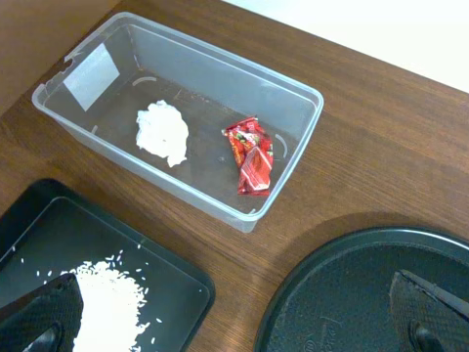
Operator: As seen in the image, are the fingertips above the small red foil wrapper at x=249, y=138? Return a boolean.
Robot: False
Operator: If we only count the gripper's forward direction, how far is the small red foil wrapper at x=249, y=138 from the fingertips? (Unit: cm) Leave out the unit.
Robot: 34
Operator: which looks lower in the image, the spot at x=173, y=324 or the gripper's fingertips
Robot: The spot at x=173, y=324
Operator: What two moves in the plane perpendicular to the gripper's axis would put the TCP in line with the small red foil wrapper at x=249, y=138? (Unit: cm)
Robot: 1 to the right, then 7 down
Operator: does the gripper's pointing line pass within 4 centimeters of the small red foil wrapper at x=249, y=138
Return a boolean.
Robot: False
